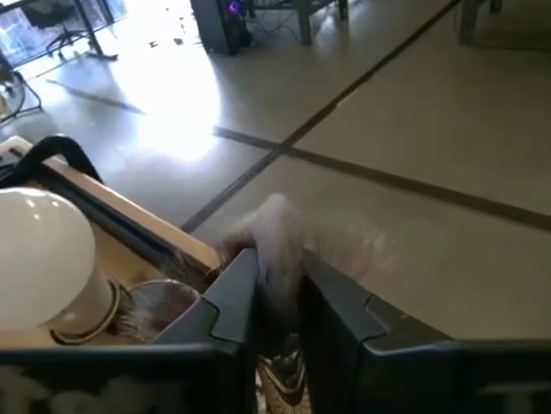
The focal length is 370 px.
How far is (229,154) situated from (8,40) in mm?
3136

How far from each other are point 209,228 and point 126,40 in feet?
10.755

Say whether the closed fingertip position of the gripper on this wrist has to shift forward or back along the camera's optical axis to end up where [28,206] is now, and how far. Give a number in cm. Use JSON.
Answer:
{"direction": "forward", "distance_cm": 3.1}

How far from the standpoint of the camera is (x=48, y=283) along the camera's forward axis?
0.141m

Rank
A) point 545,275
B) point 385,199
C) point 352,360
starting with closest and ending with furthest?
point 352,360 < point 545,275 < point 385,199

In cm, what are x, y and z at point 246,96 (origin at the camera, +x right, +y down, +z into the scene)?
(-20.3, -74.9, 250.9)

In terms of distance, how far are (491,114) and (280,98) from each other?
45.68 inches

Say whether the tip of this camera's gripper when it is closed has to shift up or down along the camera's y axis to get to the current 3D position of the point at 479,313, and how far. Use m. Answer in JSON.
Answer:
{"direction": "down", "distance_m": 0.294}

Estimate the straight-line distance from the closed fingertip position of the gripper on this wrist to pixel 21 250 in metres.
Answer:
0.103

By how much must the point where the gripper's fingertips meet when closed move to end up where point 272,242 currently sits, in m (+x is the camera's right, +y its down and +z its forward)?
(-0.003, -0.009, -0.018)

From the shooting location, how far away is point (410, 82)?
88.63 inches

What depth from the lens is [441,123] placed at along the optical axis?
1876 mm

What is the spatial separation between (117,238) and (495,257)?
4.192 ft

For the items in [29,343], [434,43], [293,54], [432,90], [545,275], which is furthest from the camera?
[293,54]

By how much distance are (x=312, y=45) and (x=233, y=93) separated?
85.3 centimetres

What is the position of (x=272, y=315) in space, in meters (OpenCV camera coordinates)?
(-0.001, 0.025, 0.087)

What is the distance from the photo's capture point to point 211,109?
2.443 meters

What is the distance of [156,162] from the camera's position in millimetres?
2086

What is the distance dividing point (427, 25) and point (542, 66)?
995 mm

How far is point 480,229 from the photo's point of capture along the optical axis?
1364 millimetres

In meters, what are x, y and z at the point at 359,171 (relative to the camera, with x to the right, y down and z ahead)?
(0.373, -0.158, 1.712)

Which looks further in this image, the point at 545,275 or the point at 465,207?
the point at 465,207

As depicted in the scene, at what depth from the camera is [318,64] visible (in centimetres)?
266.5

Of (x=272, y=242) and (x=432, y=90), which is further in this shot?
(x=432, y=90)

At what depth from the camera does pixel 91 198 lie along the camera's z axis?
1.269 feet

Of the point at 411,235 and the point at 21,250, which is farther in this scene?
the point at 411,235

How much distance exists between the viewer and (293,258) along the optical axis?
0.091 meters
